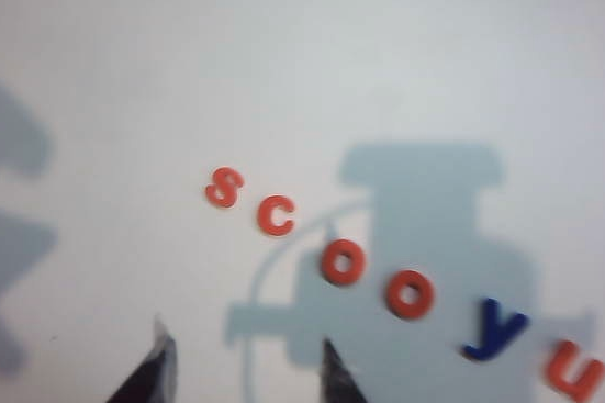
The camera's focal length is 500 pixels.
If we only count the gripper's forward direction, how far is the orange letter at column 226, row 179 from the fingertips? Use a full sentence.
The forward distance from the fingertips along the tool axis to the orange letter at column 226, row 179 is 198 mm.
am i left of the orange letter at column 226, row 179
Nope.
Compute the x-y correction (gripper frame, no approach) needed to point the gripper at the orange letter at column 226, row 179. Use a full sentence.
To line the gripper up with the orange letter at column 226, row 179 in its own frame, it should move 37 mm left and 96 mm down.
